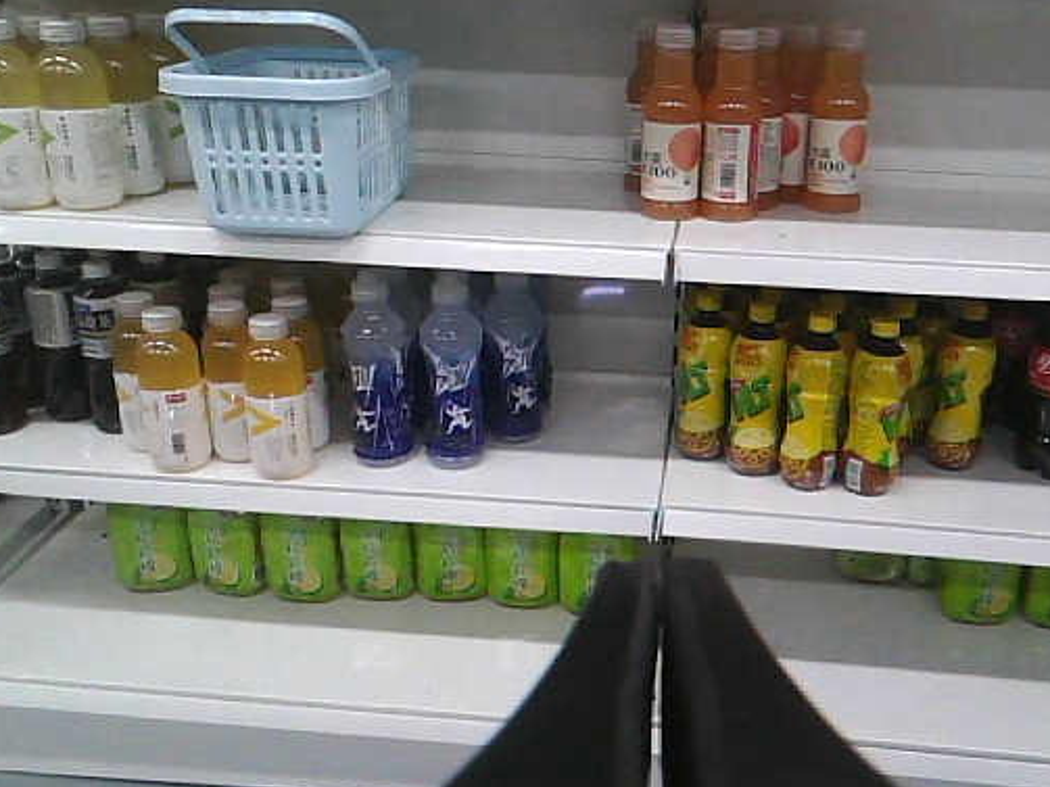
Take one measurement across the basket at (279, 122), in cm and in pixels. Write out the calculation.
Physical size ≈ 23.9 cm
Edges: (182, 116), (407, 131)
Size in the image = √((407 − 182)² + (131 − 116)²) = 225 px
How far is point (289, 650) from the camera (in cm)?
129.5
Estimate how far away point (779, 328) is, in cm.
116.3
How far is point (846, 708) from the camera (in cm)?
123.1
